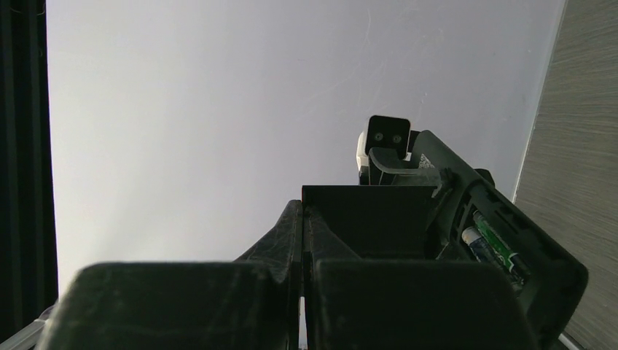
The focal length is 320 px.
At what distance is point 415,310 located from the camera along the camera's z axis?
31mm

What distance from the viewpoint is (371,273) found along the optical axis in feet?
0.110

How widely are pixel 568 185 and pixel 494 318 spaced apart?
1.742 ft

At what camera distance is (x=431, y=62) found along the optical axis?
0.598m

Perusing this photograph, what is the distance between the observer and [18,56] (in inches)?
73.31

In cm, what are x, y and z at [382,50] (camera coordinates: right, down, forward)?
(13.6, -24.0, 60.0)

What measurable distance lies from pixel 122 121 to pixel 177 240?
0.283m

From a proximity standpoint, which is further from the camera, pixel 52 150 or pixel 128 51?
pixel 52 150

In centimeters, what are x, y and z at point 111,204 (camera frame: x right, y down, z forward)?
(-44.5, 6.3, 69.9)

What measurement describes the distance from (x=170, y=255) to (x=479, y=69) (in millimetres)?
755

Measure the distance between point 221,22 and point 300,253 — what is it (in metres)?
0.633

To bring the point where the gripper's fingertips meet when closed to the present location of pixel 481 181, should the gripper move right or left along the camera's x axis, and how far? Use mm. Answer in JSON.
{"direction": "right", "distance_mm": 84}

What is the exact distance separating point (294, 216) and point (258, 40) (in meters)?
0.571

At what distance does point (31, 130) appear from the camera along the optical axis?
79.39 inches

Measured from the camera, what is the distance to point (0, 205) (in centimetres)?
206.1

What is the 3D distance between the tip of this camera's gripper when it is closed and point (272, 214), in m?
0.538

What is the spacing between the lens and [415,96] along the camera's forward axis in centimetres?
61.2

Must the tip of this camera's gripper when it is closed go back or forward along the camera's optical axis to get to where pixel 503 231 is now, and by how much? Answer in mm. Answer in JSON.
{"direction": "back", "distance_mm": 28}

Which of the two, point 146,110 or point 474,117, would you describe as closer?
point 474,117

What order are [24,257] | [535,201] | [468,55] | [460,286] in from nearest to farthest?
1. [460,286]
2. [535,201]
3. [468,55]
4. [24,257]

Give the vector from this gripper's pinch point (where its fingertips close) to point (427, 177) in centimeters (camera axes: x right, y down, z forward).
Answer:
(7.2, -1.6, 3.6)

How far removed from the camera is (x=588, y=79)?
42.8cm

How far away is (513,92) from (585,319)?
1.316 feet

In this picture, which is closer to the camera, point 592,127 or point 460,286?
point 460,286

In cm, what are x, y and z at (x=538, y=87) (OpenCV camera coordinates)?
(38.8, -15.2, 53.1)

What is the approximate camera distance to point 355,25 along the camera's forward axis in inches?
23.42

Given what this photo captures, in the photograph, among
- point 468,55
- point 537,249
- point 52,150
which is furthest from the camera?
point 52,150
